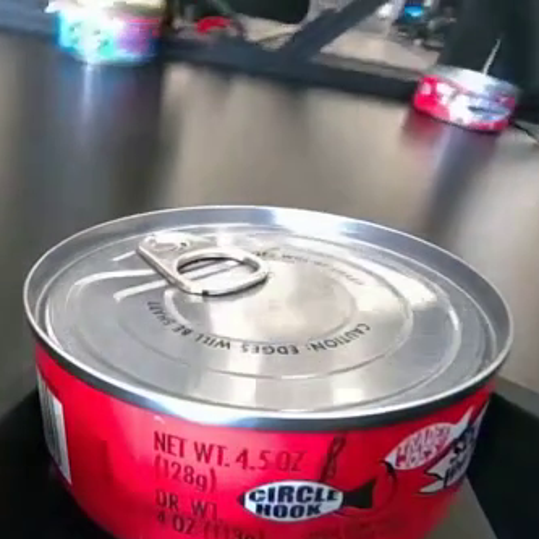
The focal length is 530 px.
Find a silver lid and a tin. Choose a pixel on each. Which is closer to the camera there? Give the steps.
Silver lid: at (241, 313), depth ≈ 9.0 cm
Tin: at (460, 96), depth ≈ 43.7 cm
Compare the depths: 9.0 < 43.7
Answer: silver lid
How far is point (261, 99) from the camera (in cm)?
39.4
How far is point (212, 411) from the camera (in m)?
0.07
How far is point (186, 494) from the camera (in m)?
0.07
